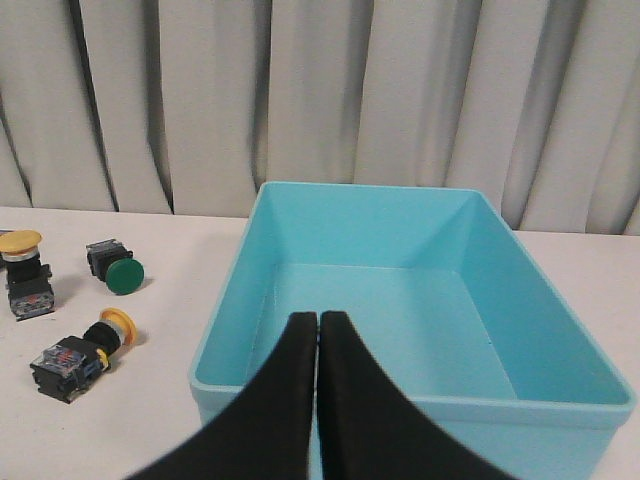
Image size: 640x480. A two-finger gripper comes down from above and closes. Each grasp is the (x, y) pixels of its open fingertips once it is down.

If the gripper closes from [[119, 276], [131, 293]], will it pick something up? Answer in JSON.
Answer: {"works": true}

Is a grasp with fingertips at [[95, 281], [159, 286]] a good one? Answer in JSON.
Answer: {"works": false, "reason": "blocked"}

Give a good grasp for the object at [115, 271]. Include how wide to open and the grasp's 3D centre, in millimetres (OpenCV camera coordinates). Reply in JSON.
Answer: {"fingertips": [[101, 294], [148, 274]], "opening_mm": 53, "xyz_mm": [-199, 58, 517]}

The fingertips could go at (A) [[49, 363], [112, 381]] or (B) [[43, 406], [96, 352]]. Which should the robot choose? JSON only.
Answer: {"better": "A", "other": "blocked"}

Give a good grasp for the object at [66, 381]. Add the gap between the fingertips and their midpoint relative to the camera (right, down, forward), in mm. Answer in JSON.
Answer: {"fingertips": [[23, 373], [86, 408]], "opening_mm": 73, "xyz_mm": [-202, 124, 382]}

